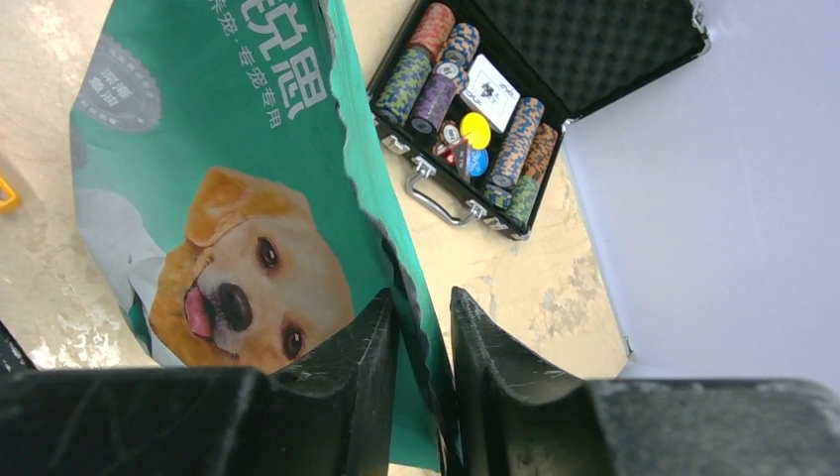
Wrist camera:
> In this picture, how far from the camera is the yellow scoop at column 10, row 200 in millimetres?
The estimated depth of the yellow scoop at column 10, row 200 from the camera is 313 mm.
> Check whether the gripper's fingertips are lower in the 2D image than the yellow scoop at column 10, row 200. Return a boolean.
True.
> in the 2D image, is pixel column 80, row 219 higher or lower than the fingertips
In the 2D image, pixel column 80, row 219 appears higher than the fingertips.
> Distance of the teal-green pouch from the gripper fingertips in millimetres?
The Euclidean distance from the gripper fingertips to the teal-green pouch is 90 mm.
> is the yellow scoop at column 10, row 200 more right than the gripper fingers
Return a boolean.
False
